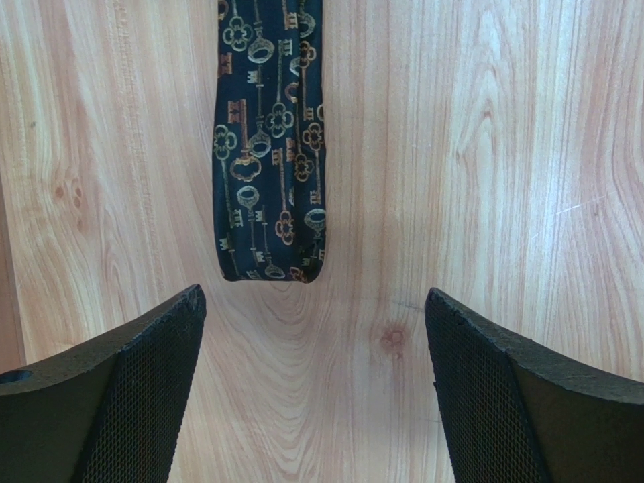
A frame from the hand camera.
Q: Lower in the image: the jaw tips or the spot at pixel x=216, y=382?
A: the spot at pixel x=216, y=382
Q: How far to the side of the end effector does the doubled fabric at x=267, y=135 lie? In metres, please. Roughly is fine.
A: left by 0.02
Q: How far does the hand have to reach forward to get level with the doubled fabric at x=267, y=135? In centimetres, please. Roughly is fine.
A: 5
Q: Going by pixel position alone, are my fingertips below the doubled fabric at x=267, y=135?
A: yes
